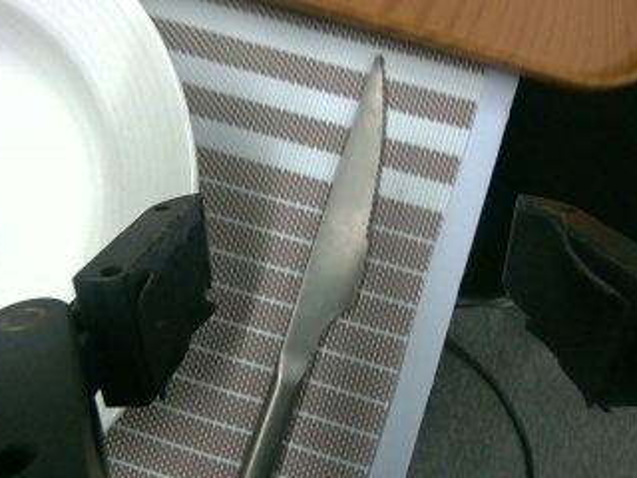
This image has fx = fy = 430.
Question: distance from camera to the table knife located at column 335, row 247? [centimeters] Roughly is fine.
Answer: About 17 cm

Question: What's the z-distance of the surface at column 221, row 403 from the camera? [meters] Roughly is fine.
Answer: About 0.17 m

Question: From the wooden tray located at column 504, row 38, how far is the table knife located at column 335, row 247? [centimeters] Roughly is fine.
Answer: About 10 cm

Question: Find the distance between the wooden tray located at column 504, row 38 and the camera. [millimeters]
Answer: About 162 mm

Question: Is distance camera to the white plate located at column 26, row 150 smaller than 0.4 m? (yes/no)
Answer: Yes

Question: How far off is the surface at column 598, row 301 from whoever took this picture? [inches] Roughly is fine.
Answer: About 3 in

